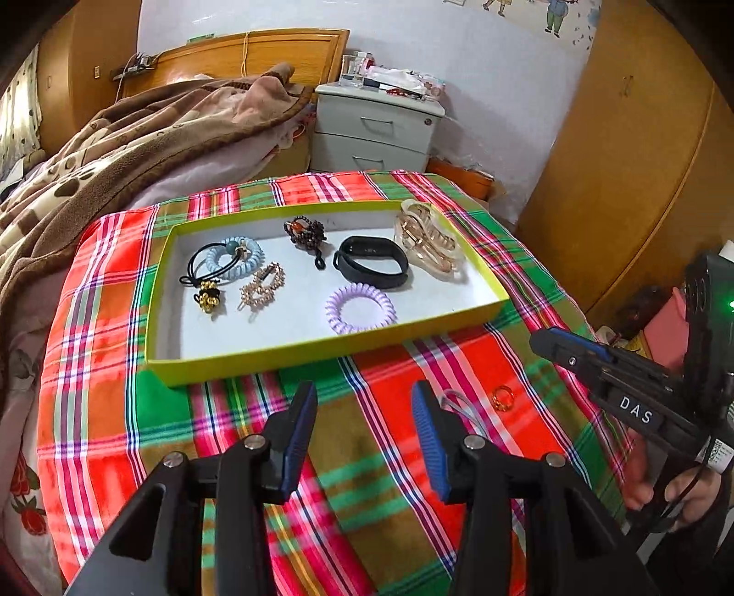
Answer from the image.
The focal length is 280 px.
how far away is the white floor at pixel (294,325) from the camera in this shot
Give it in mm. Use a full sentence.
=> The depth of the white floor at pixel (294,325) is 206 millimeters.
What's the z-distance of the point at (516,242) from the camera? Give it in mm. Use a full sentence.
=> The distance between the lens and the point at (516,242) is 349 millimeters.
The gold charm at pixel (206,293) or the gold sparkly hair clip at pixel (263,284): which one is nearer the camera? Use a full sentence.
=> Between the gold charm at pixel (206,293) and the gold sparkly hair clip at pixel (263,284), the one more in the foreground is the gold charm.
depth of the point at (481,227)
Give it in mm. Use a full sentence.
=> The point at (481,227) has a depth from the camera of 348 millimeters.
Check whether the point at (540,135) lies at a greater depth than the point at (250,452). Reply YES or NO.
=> YES
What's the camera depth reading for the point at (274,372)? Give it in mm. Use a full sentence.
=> The z-distance from the camera to the point at (274,372) is 182 millimeters.
